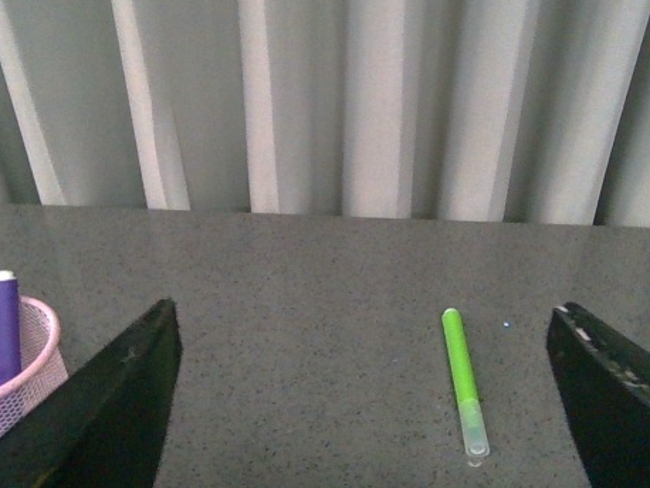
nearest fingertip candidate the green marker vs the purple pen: The purple pen
